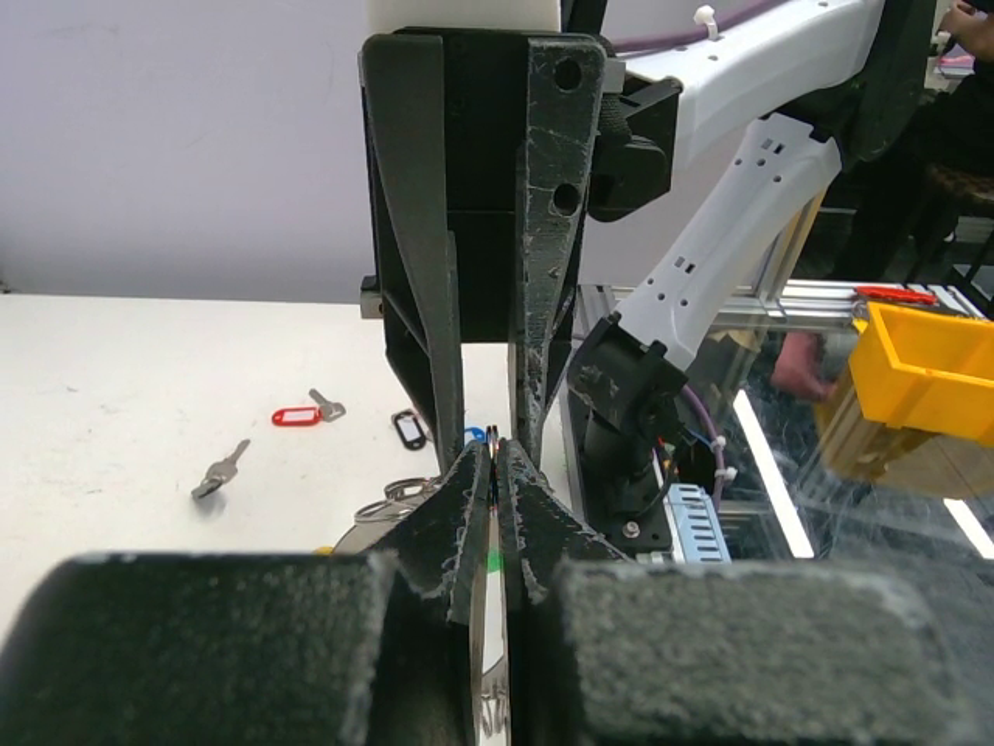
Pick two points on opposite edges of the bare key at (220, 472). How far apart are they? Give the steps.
Actual size ~ 7.0 cm
Opposite edges: (194, 499), (249, 444)
Size in pixels = sqrt((249 - 194)**2 + (499 - 444)**2) = 78 px
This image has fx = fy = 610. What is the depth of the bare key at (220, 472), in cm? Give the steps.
Depth = focal length * actual size / size in pixels = 610 * 7.0 / 78 = 54.7 cm
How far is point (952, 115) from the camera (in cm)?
166.2
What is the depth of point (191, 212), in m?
0.729
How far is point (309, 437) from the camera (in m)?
0.580
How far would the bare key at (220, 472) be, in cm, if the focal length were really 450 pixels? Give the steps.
Depth = focal length * actual size / size in pixels = 450 * 7.0 / 78 = 40.4 cm
